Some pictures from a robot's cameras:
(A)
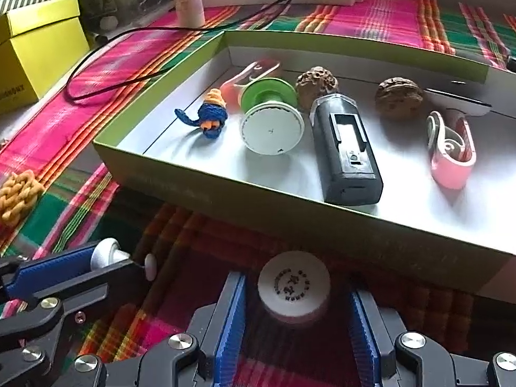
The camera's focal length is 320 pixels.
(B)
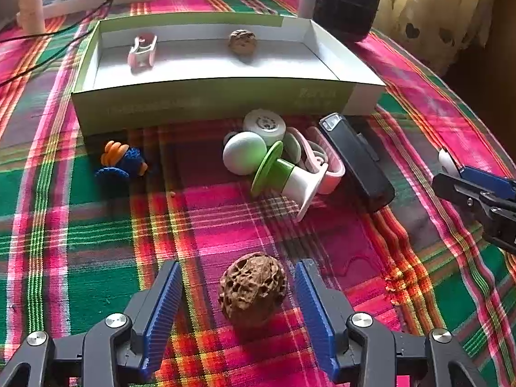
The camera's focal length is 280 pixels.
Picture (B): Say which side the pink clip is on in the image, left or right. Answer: left
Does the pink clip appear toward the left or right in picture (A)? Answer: right
